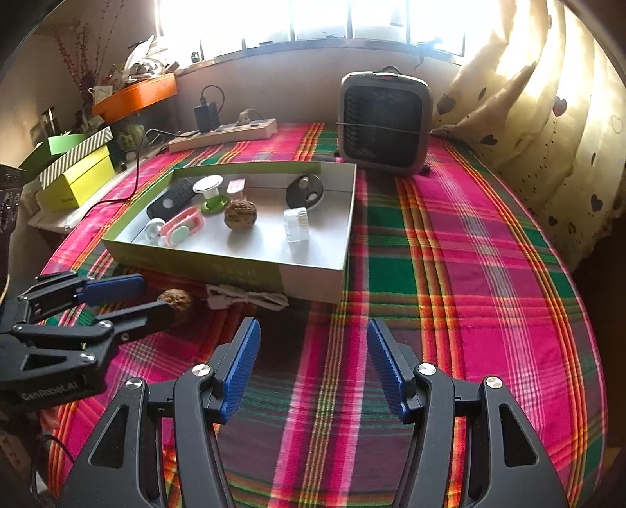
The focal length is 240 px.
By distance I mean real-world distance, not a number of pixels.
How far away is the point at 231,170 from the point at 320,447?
0.28m

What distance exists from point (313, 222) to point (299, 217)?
3.6 cm

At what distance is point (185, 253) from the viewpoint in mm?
153

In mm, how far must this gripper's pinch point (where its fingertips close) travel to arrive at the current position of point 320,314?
28

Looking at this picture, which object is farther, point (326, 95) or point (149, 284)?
point (326, 95)

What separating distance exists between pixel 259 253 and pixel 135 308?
11.0 centimetres

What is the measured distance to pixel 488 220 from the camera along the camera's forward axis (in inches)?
8.69

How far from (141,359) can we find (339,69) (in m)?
0.63

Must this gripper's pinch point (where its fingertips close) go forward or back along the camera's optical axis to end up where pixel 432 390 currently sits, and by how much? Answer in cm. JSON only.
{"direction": "back", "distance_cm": 6.8}

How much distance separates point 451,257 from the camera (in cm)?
18.5

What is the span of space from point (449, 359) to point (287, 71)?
2.097ft

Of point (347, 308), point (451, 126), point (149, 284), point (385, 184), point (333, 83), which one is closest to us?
point (347, 308)

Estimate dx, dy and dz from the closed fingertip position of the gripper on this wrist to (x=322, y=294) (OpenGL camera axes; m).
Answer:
(0.007, 0.016, -0.025)

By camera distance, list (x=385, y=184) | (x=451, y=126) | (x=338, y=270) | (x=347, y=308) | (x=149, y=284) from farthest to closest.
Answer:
(x=451, y=126) > (x=385, y=184) > (x=149, y=284) > (x=347, y=308) > (x=338, y=270)

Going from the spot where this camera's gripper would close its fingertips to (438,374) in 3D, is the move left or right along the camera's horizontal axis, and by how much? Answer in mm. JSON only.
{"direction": "right", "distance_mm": 43}

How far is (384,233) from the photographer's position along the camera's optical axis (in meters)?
0.21

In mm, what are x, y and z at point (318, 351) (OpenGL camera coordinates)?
(5, -54, -139)

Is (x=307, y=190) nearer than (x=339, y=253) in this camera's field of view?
No

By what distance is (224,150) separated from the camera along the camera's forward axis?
15.91 inches

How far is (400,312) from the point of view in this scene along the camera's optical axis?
154mm

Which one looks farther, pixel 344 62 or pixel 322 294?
pixel 344 62

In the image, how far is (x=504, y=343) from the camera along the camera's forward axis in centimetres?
12.5

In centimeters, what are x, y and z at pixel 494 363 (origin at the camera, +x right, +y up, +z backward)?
(12.4, -6.8, -11.7)

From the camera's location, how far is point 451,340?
0.13m

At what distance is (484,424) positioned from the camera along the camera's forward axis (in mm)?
44

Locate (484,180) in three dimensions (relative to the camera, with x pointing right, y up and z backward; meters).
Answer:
(0.278, 0.132, -0.296)

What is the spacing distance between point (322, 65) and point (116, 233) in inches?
21.50
